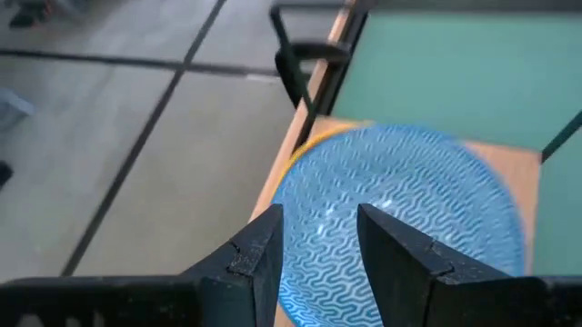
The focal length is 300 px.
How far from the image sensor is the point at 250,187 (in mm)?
1349

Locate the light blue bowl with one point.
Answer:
(409, 209)

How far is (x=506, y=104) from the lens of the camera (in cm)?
31.8

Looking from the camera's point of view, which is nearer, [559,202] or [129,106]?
[559,202]

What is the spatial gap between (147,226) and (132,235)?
0.091 m

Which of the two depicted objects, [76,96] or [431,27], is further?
[76,96]

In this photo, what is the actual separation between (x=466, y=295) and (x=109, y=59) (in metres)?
2.792

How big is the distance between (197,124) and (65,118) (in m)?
1.164

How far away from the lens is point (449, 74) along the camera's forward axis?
1.168ft

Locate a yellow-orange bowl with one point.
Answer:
(320, 143)

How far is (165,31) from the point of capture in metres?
2.226

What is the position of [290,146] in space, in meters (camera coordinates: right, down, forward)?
(-0.004, -0.024, 0.353)

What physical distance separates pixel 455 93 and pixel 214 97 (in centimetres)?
155.4

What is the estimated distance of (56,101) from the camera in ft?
7.239

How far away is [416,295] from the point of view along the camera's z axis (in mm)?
66

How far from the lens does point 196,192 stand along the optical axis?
143.3 centimetres

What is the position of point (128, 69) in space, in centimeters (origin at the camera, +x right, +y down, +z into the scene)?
(-120.5, -70.9, 213.3)

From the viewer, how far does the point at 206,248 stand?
1.274m

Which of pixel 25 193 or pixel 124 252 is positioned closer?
pixel 124 252
